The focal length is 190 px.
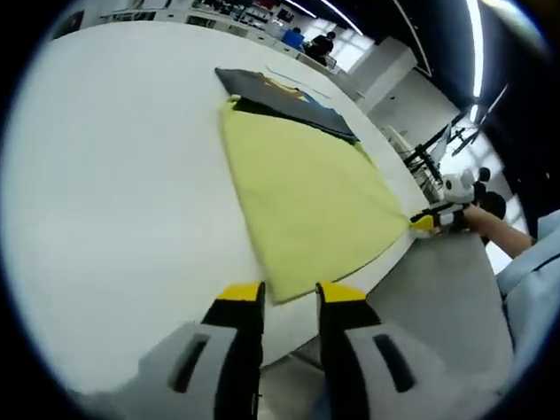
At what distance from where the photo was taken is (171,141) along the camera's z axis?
15.2cm

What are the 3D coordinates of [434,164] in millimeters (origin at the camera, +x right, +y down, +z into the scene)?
(819, -238, 717)

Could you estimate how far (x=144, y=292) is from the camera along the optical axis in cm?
8.2

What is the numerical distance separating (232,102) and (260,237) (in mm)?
206

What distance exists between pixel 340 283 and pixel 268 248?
8.2cm

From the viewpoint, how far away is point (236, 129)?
207 mm

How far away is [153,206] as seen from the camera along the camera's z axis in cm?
11.4

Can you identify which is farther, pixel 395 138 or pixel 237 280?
pixel 395 138

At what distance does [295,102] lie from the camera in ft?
1.156

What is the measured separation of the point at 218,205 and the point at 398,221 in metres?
0.339

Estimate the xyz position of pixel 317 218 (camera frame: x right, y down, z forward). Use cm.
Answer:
(4.0, 0.9, 19.7)

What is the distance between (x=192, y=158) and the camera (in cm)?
15.5

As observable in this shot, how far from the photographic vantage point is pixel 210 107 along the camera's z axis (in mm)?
209

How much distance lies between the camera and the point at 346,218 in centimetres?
22.6

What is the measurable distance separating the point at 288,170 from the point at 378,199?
0.674 ft

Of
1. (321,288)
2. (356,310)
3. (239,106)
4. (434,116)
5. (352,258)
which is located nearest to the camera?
(356,310)

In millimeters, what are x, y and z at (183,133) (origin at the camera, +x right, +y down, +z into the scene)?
(-101, -79, 165)

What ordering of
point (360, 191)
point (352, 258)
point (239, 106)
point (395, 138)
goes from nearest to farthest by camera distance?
point (352, 258)
point (239, 106)
point (360, 191)
point (395, 138)

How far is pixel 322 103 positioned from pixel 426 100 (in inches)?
194.33

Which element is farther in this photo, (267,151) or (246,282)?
(267,151)

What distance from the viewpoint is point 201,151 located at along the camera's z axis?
16.5cm

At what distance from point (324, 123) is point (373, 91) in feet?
14.186

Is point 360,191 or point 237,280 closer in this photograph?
point 237,280
